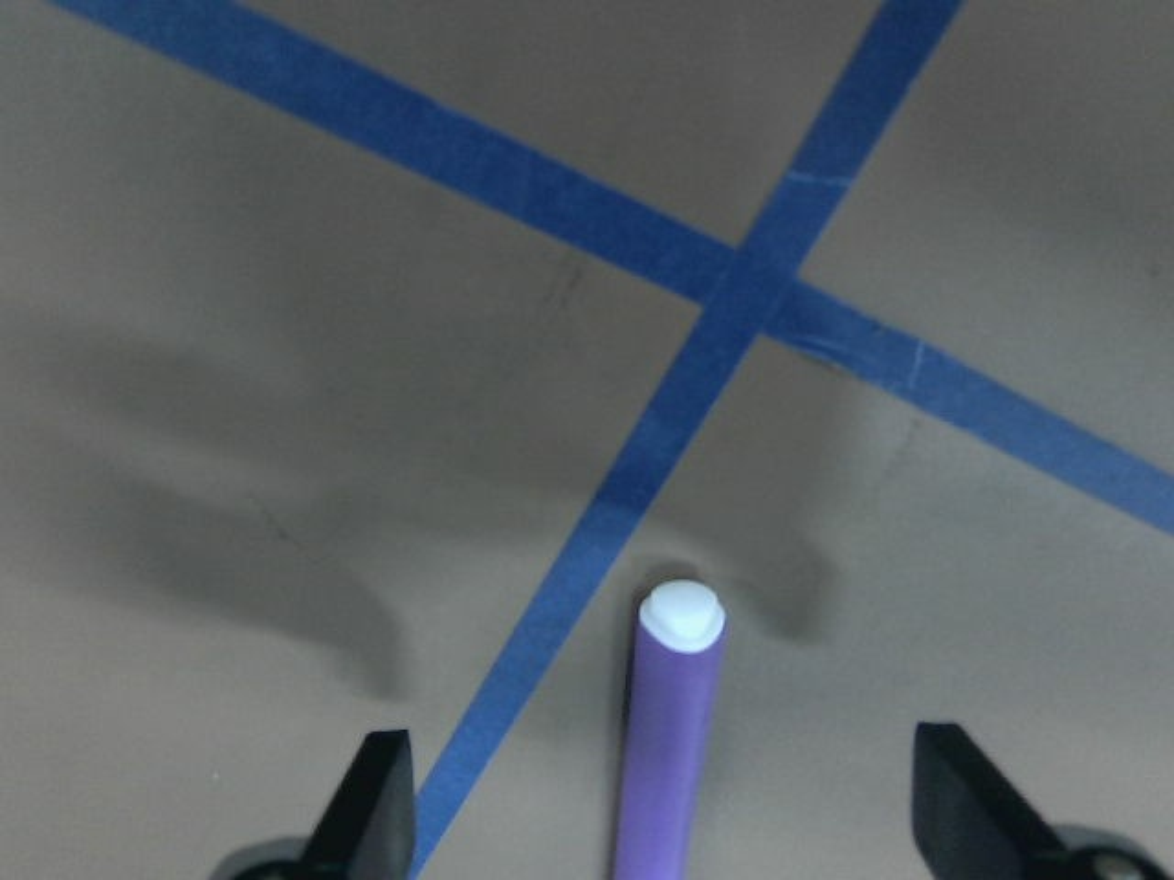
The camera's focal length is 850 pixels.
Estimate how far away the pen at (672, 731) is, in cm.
15.7
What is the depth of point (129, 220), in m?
0.118
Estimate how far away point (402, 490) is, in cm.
14.2
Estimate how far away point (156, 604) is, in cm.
14.8
